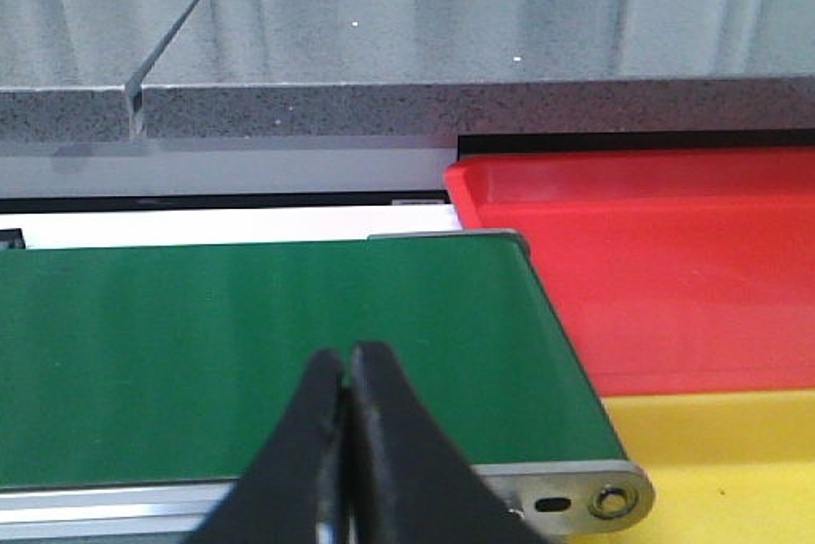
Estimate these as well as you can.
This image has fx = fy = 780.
is the red tray located at (681, 262) more right than the gripper fingers
(A) Yes
(B) No

(A) Yes

the move, not forward, that aims the claw at the yellow tray located at (745, 490)?
(A) left by 6.4 in, down by 6.3 in
(B) right by 6.4 in, down by 6.3 in
(C) left by 6.4 in, up by 6.3 in
(D) right by 6.4 in, up by 6.3 in

(B) right by 6.4 in, down by 6.3 in

How far apart are the jaw tips and the green belt located at (157, 346)?
(A) 4.6 in
(B) 1.4 in
(C) 8.3 in
(D) 2.5 in

(C) 8.3 in

How far ahead of the fingertips is the yellow tray located at (745, 490), measured along the gripper's pointing direction?
(A) 6.6 in
(B) 3.4 in

(A) 6.6 in

